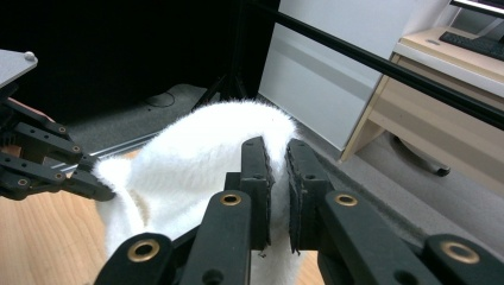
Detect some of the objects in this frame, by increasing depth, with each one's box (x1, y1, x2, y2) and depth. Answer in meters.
wooden desk: [0, 191, 323, 285]; 0.380 m
wooden desk: [341, 28, 504, 194]; 1.065 m
black keyboard: [440, 32, 504, 62]; 1.094 m

